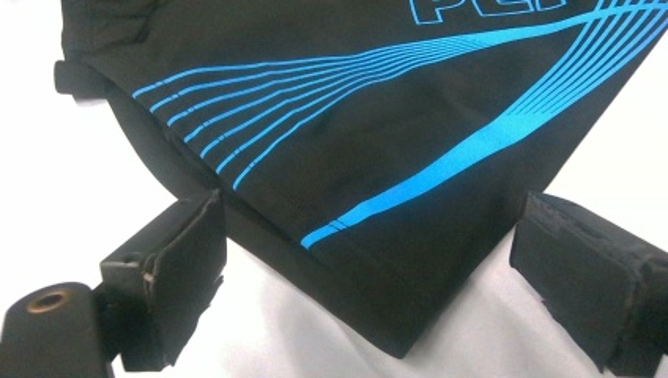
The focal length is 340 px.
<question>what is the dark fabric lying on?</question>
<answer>a white surface</answer>
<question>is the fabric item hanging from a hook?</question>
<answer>no, it's lying flat</answer>
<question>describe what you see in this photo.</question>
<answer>a black piece of fabric, probably a garment, is lying on a white surface. it has bright blue lines sweeping across it and part of some outlined blue lettering at the top. two dark gripper fingers stick in from the left and right sides near the bottom.</answer>
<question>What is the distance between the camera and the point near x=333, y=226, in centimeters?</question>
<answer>10.6 cm from the camera.</answer>
